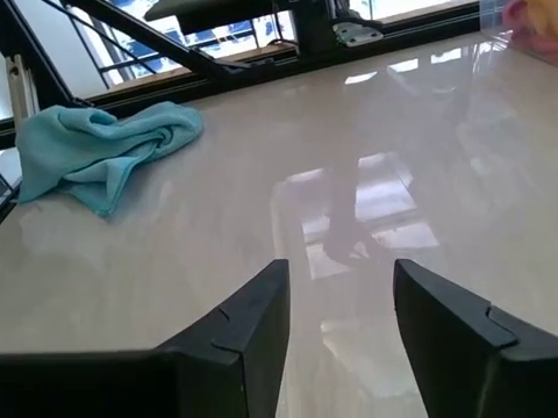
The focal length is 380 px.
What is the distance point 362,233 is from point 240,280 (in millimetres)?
86

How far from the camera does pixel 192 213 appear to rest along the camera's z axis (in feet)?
1.042

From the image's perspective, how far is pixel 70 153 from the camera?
0.391 meters

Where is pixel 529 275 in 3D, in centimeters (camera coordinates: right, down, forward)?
(13.5, 3.6, 19.3)

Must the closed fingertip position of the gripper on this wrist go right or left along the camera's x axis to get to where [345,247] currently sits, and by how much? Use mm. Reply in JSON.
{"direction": "right", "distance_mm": 24}

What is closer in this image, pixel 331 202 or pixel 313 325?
pixel 313 325

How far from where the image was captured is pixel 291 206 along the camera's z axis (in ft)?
0.958

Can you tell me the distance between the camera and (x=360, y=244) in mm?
243

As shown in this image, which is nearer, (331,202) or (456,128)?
(331,202)

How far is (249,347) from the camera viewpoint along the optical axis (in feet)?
0.207

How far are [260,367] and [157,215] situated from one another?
278 millimetres

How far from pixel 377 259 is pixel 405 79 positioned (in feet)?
0.909

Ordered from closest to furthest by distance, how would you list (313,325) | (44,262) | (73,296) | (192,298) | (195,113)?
(313,325) → (192,298) → (73,296) → (44,262) → (195,113)

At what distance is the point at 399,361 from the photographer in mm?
177

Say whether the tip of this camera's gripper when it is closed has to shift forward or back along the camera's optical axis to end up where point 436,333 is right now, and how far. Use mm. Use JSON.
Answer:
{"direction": "back", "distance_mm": 33}

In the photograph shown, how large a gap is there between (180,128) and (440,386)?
0.384 m

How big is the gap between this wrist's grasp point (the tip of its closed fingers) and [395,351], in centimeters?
9.7

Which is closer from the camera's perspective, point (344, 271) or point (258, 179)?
point (344, 271)

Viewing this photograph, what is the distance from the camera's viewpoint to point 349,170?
12.23 inches

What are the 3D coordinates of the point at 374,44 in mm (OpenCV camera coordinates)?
(127, -217, 492)

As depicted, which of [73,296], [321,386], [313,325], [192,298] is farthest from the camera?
[73,296]

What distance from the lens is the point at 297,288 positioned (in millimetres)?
228

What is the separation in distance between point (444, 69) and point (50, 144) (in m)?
0.429

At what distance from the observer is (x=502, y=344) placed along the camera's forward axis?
0.057m

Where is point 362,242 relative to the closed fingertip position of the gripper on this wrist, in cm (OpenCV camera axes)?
(3.5, 0.3, 13.7)

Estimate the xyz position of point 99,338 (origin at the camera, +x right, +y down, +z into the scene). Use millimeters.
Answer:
(-108, 79, 238)

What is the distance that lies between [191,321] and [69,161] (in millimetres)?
246
